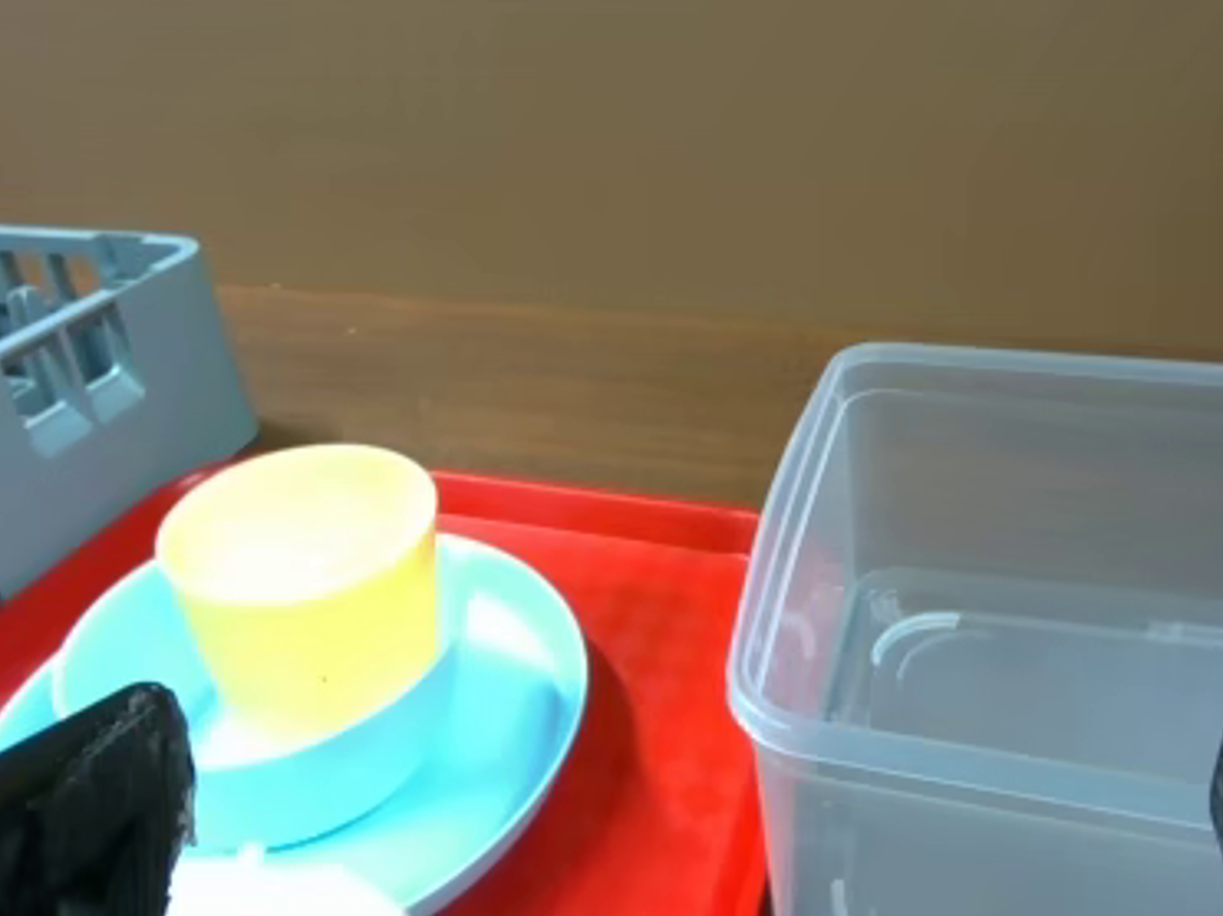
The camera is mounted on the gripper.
How wide is the cup seen at <298, 542> from the gripper's point of view, in meters?
0.07 m
How far is the plate seen at <423, 845> from the cup seen at <298, 542>, in meters?
0.09 m
